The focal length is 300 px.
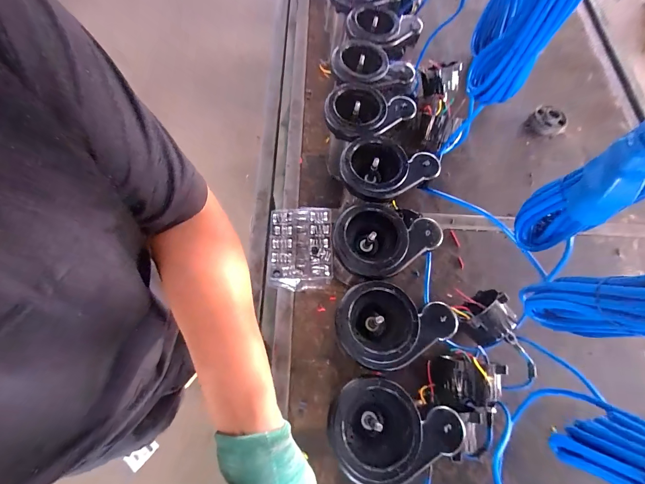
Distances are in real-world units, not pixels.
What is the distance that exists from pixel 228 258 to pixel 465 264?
530 millimetres

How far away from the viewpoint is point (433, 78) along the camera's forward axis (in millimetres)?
765

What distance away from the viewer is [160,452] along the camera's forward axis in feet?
3.658

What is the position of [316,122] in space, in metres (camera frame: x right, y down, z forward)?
(-0.015, -0.304, 0.761)

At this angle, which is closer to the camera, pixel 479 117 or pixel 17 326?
pixel 17 326

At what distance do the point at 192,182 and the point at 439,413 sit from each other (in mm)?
410

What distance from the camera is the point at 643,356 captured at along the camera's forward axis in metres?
0.601

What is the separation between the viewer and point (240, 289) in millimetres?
329

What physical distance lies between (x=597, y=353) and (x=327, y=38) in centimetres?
97.8

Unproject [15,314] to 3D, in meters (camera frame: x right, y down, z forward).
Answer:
(-0.187, 0.044, 0.183)

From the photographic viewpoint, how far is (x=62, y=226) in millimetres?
195

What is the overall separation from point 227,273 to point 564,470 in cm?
64.5

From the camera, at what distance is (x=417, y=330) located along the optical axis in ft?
1.358

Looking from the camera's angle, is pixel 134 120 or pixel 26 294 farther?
pixel 134 120

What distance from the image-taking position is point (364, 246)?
0.505 m

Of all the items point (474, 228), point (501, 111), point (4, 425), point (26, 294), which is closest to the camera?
point (26, 294)

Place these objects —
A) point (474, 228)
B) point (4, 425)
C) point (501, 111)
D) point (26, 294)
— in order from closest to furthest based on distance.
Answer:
point (26, 294) < point (4, 425) < point (474, 228) < point (501, 111)

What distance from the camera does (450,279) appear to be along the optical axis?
667 mm

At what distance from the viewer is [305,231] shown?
636mm

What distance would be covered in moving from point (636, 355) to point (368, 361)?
607 millimetres

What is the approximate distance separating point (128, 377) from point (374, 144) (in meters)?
0.486

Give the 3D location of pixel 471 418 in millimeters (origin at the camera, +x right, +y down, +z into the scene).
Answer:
(232, 274, 464)

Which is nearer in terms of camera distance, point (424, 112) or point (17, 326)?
point (17, 326)
